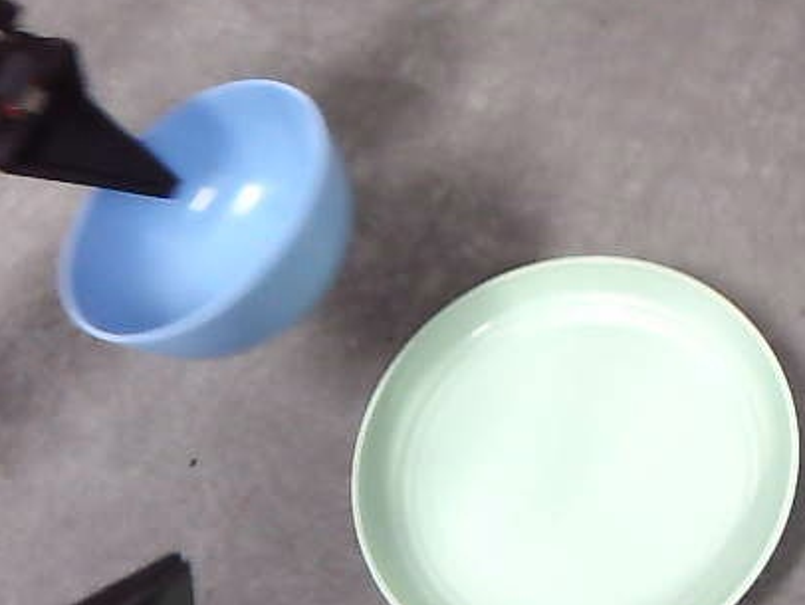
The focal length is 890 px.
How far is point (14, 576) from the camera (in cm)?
46.9
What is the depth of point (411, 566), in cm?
40.4
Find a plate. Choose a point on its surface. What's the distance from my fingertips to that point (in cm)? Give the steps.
Where the fingertips would meet: at (526, 581), depth ≈ 12.3 cm
Plate: at (577, 461), depth ≈ 41.4 cm
Ahead = object depth - fingertip depth = 41.4 - 12.3 = 29.1 cm
Right of the fingertips ≈ 2.6 cm
Down from the fingertips ≈ 1.4 cm
Total distance = √(ahead² + right² + down²) = √(29.1² + 2.6² + 1.4²) = 29.2 cm
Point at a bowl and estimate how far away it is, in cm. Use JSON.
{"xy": [217, 221], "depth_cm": 43.4}
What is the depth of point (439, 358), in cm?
44.3
